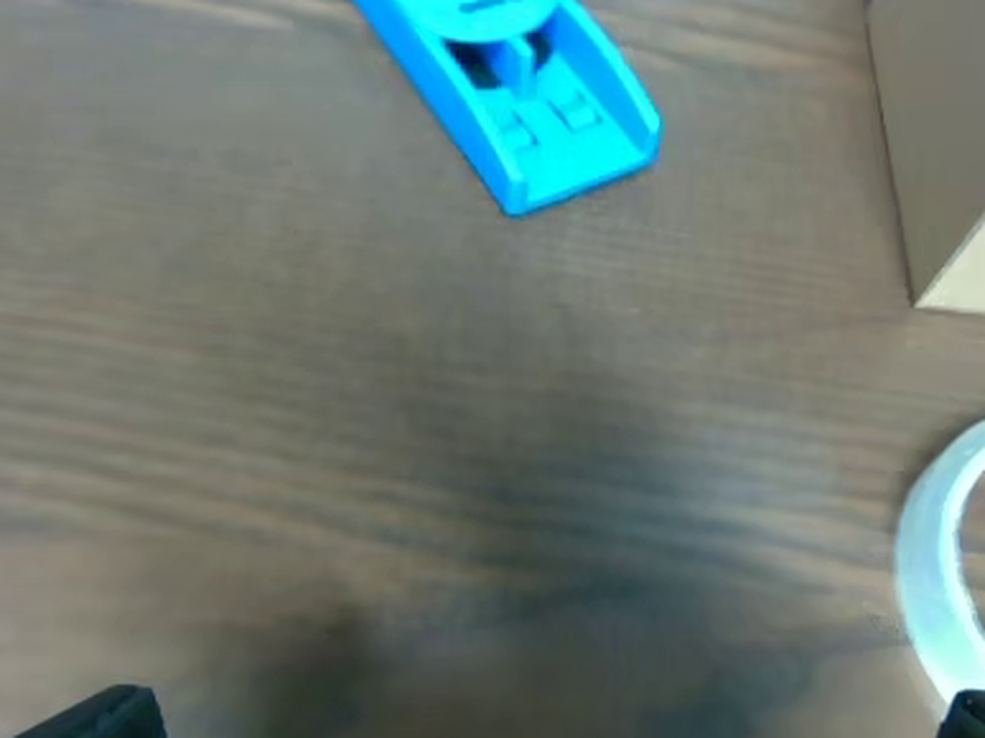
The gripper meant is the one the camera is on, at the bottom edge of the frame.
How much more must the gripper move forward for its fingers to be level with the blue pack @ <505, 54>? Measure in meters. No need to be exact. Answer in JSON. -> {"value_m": 0.20}
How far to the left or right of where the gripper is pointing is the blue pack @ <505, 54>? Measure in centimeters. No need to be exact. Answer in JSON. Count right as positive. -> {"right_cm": -1}
